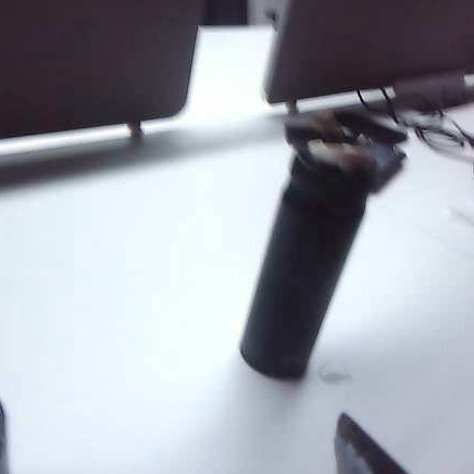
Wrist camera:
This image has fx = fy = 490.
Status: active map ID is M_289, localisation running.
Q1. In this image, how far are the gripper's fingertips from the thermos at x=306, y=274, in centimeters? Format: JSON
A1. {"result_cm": 30.4}

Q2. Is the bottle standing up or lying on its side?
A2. It is upright, though it looks tilted in the picture.

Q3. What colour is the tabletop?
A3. White

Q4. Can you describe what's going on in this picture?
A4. A bottle stands on a pale tabletop, with something resting on or held against its top. Behind it are two dark panels with a gap between them, and some thin cables lie off to the right. The whole picture is rather blurry, and dark tips poke in at the bottom edge.

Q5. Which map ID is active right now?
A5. M_289

